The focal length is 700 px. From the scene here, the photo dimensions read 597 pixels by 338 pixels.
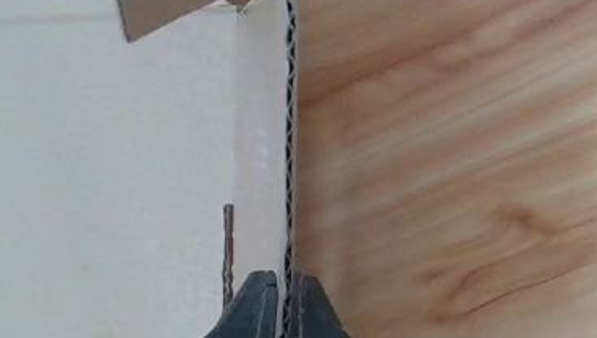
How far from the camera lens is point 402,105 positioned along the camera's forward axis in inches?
9.42

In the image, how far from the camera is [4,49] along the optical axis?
1.007 ft

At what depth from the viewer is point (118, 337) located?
0.973ft

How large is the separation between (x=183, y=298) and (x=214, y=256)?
26 mm

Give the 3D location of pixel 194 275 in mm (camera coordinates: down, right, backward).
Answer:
(42, -41, -269)

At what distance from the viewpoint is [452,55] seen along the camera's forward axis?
230 mm

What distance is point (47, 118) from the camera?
0.299 meters

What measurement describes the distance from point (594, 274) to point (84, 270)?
0.205 meters

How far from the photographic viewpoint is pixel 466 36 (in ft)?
0.745

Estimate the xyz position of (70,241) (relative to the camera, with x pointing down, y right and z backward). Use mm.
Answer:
(33, -101, -304)

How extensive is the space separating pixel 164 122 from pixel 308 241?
0.071 metres

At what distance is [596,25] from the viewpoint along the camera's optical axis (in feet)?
0.686

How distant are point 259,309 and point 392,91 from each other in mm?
139

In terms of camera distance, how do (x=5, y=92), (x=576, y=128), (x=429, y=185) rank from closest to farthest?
(x=576, y=128) < (x=429, y=185) < (x=5, y=92)

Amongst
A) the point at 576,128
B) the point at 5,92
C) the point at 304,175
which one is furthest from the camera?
the point at 5,92

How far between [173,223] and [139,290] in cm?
3.7

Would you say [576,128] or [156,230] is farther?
[156,230]

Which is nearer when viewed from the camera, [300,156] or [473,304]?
[473,304]

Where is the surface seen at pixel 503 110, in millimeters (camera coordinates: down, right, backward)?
(-18, 65, -223)

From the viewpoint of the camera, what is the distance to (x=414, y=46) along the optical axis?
0.773 ft

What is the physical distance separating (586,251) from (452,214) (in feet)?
0.141

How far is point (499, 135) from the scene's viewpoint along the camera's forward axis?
0.736ft
